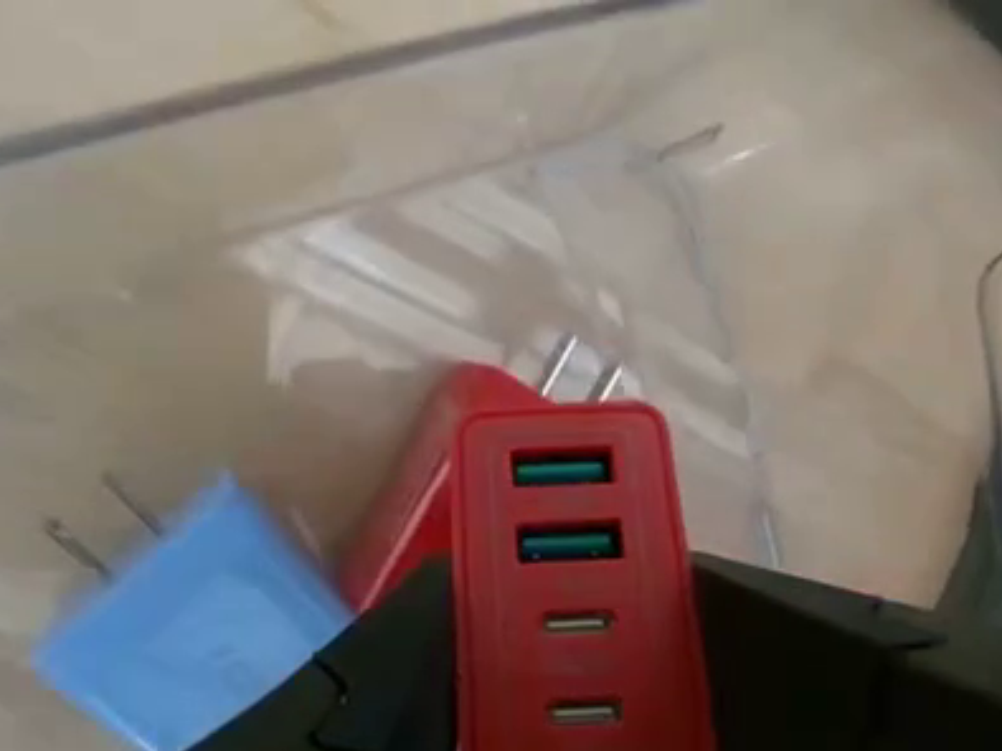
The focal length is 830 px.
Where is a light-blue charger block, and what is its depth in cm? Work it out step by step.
Location: (186, 645)
Edges: (95, 716), (291, 544)
Span in pixels = √((291 - 95)² + (716 - 544)²) = 261 px
True span ≈ 4.6 cm
Distance from the camera = focal length × true span / span in pixels = 830 × 4.6 / 261 = 14.6 cm
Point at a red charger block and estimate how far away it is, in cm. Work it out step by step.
Location: (561, 597)
Edges: (454, 605), (693, 595)
Span in pixels = √((693 - 454)² + (605 - 595)²) = 239 px
True span ≈ 2.7 cm
Distance from the camera = focal length × true span / span in pixels = 830 × 2.7 / 239 = 9.4 cm
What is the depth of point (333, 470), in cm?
18.5
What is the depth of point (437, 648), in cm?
8.0
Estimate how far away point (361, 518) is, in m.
0.189
